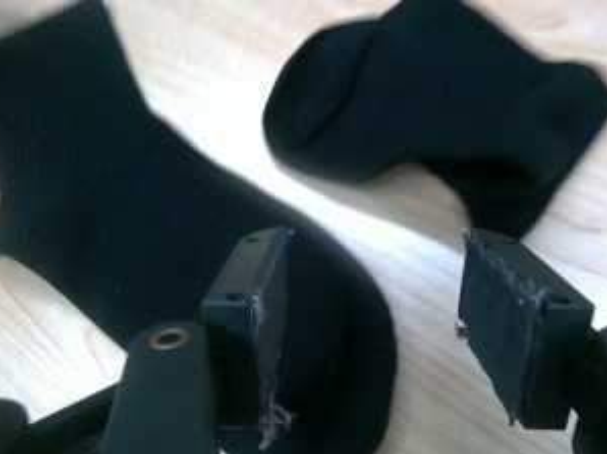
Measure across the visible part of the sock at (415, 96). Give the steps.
True size ≈ 12.2 cm
Opposite edges: (292, 58), (583, 150)
Size in the image = √((583 - 292)² + (150 - 58)²) = 305 px
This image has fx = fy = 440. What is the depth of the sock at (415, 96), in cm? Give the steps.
Distance from the camera = focal length · true size / size in the image = 440 · 12.2 / 305 = 17.6 cm
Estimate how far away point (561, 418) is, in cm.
7.6
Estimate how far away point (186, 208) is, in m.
0.181
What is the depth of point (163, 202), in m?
0.184
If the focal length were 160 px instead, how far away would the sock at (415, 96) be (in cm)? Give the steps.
Distance from the camera = focal length · true size / size in the image = 160 · 12.2 / 305 = 6.4 cm
